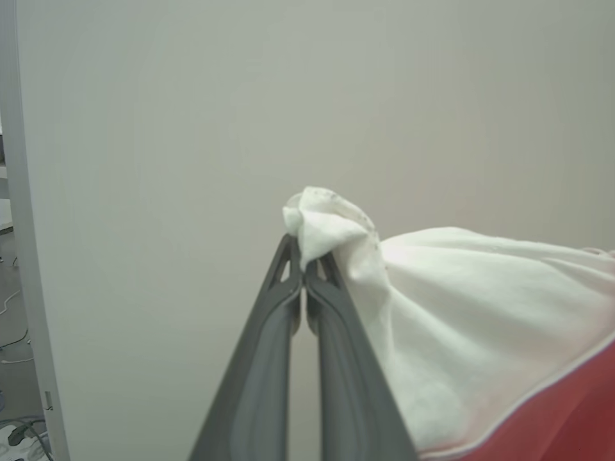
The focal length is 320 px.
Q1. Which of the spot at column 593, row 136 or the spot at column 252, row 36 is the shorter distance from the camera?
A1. spot at column 252, row 36

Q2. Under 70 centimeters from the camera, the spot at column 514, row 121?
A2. Yes

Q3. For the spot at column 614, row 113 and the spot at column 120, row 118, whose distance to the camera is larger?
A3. spot at column 614, row 113

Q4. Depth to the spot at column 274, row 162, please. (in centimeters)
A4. 36.7

